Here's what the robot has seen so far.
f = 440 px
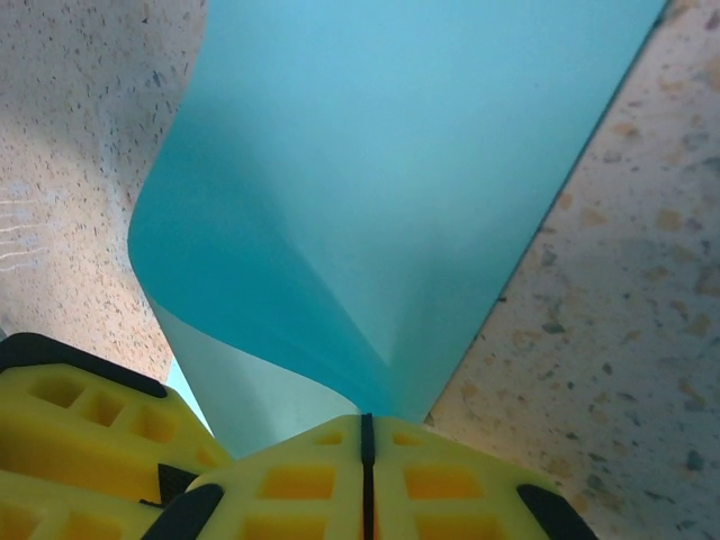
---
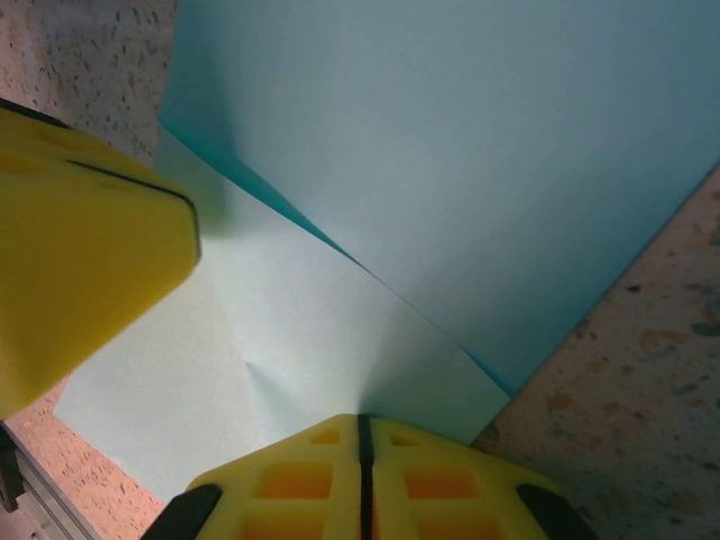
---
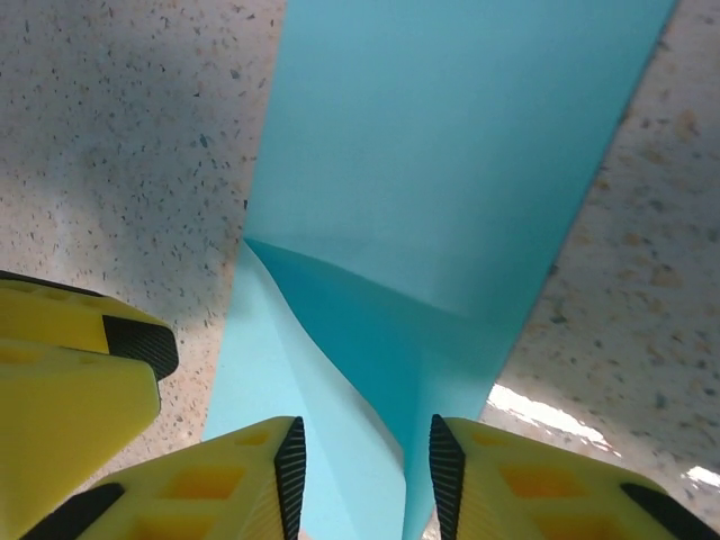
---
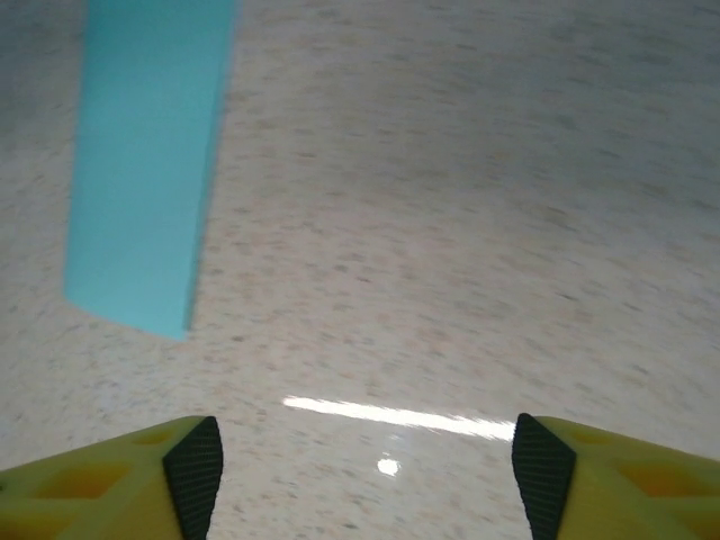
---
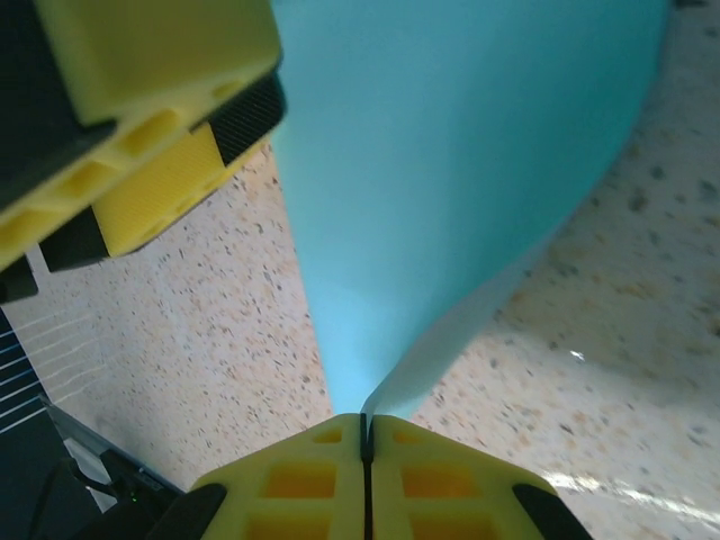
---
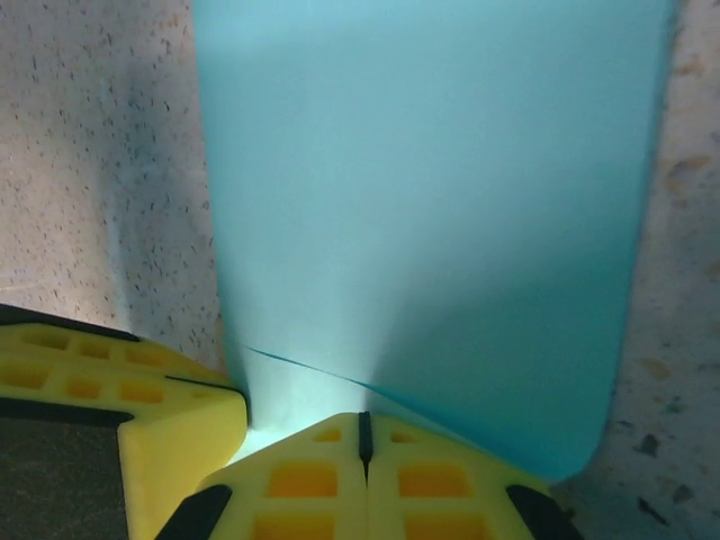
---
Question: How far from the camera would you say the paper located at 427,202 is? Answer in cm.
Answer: 7.7 cm

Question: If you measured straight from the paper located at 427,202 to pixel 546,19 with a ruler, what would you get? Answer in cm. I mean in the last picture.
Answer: 3.1 cm

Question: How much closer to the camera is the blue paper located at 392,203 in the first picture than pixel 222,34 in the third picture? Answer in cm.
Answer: 5.7 cm

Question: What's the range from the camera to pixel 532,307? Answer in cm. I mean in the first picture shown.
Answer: 7.3 cm

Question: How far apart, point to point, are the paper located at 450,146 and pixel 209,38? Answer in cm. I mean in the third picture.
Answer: 9.5 cm

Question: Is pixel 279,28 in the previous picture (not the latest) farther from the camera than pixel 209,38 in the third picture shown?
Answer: no

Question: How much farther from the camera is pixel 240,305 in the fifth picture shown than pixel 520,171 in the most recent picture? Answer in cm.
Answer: 10.9 cm

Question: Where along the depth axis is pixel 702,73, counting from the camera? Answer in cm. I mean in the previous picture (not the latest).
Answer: 6.6 cm

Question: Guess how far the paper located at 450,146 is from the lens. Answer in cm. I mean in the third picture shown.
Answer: 10.9 cm

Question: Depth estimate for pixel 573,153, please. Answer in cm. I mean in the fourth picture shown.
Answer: 16.8 cm

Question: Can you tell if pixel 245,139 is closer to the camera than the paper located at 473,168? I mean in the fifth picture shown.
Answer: no

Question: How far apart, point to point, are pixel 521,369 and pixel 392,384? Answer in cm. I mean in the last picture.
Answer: 2.7 cm

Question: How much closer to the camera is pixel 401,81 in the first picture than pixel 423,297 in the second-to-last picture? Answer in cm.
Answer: 3.8 cm

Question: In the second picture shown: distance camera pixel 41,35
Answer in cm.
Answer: 12.3 cm

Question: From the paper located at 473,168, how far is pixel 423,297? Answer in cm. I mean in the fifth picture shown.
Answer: 3.7 cm

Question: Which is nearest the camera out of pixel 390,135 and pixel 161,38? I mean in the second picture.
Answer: pixel 390,135

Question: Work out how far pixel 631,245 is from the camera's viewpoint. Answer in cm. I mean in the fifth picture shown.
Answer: 8.1 cm

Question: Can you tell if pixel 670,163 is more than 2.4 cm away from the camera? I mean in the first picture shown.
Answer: yes

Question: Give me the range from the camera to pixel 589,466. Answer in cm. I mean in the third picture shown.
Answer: 6.6 cm

